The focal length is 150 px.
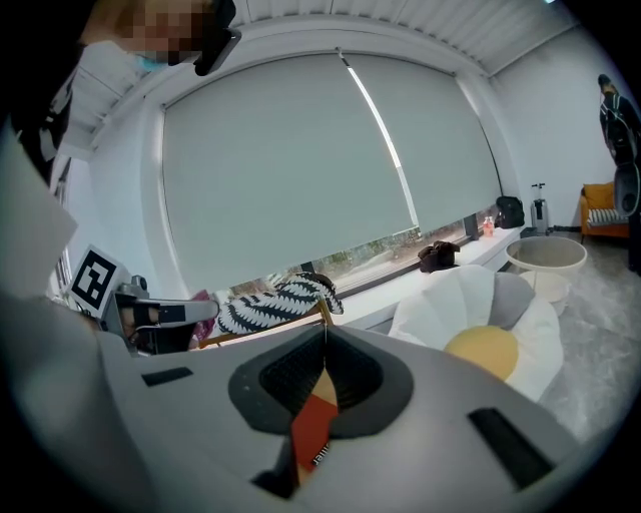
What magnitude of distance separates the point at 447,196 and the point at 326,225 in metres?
1.076

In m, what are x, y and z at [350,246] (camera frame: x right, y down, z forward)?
(0.163, -0.027, 0.986)

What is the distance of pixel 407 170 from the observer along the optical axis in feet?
3.207

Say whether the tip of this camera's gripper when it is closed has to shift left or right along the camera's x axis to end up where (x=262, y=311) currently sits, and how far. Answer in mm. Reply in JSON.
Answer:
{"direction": "left", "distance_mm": 185}

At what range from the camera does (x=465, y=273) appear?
70.1cm

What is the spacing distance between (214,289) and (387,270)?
1.335 meters

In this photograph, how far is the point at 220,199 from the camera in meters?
0.861

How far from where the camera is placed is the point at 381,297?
37.82 inches

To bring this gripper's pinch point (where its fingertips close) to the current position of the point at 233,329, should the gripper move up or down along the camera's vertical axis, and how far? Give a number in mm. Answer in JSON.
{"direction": "down", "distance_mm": 203}

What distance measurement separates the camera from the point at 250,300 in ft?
1.963

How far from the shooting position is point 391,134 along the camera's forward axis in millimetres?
938

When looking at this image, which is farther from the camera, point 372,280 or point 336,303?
point 372,280

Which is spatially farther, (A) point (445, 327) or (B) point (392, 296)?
(B) point (392, 296)

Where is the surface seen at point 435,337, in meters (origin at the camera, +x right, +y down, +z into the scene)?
(0.554, 0.435, 0.605)

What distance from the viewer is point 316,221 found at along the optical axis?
0.945 meters

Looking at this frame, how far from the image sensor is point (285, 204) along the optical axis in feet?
2.994

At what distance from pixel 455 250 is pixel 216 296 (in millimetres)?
1931

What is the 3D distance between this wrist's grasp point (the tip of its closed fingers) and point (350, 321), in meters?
0.808

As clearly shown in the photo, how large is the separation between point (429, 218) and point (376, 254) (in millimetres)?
517

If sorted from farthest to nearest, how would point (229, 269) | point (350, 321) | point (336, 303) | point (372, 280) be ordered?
point (372, 280) > point (229, 269) > point (350, 321) > point (336, 303)

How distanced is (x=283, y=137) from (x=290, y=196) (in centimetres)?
42.9

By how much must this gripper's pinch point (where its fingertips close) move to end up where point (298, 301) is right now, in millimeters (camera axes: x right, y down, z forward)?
(-77, 107, 360)

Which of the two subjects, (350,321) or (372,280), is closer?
(350,321)

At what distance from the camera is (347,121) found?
0.896m

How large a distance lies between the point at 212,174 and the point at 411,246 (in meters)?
1.680

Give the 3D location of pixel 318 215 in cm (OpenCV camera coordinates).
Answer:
(-3.9, -22.2, 94.3)

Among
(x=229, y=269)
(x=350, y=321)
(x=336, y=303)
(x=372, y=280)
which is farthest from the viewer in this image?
(x=372, y=280)
